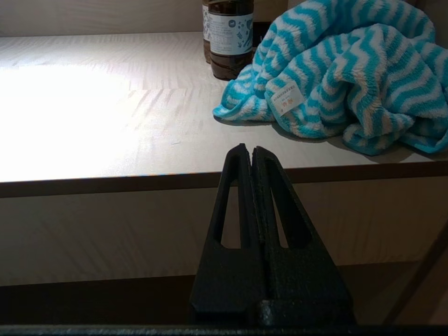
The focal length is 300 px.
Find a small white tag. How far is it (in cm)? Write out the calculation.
Pixel: (288, 100)
Edge pixels: (274, 106), (299, 90)
Apparent span = √((299 − 274)² + (106 − 90)²) = 30 px
Actual span ≈ 3.0 cm
Depth = focal length × actual span ÷ apparent span = 300 × 3.0 ÷ 30 = 30.0 cm
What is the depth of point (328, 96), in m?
0.291
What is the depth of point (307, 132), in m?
0.319
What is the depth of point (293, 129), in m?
0.321
